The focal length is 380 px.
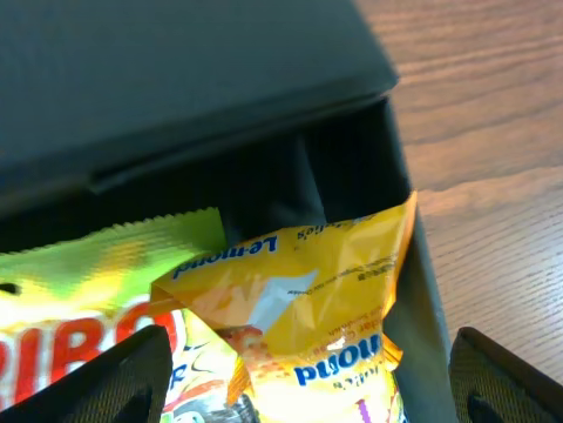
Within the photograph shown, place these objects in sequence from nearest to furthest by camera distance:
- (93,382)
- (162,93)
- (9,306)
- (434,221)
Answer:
(93,382) < (162,93) < (9,306) < (434,221)

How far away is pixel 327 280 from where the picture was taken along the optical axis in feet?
0.326

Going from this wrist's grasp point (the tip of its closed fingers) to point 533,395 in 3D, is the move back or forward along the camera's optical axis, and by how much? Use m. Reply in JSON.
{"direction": "back", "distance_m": 0.036}

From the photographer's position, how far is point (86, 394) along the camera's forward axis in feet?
0.210

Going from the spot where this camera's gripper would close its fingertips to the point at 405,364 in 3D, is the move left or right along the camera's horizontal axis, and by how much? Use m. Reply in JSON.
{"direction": "right", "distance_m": 0.040}

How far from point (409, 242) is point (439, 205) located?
103mm

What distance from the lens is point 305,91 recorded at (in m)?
0.094

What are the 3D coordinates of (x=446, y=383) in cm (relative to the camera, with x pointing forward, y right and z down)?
(12.1, 5.4, 5.6)

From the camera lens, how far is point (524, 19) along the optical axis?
0.205m

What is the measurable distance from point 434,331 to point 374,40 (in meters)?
0.088

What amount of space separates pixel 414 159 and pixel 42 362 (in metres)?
0.175

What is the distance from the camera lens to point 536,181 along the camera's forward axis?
8.46 inches

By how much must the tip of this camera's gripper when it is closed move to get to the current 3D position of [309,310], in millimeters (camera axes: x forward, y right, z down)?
(5, 1, -8)

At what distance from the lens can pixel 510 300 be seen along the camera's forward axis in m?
0.216

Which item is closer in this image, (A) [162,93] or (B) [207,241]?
(A) [162,93]

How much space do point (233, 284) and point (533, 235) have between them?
0.200 metres

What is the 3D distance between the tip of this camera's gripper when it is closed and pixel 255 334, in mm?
14

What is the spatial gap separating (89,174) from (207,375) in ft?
0.295

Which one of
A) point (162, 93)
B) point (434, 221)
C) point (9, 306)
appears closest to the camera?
point (162, 93)

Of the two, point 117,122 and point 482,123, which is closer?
point 117,122

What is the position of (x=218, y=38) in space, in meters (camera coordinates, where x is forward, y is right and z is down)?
(0.095, -0.015, -0.043)

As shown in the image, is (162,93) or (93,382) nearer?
(93,382)

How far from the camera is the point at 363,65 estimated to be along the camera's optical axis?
98 mm

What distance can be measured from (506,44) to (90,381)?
242 mm

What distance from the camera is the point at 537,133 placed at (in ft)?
0.698

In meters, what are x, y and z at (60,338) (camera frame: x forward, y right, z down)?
(0.119, -0.066, 0.038)

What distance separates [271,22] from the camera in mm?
99
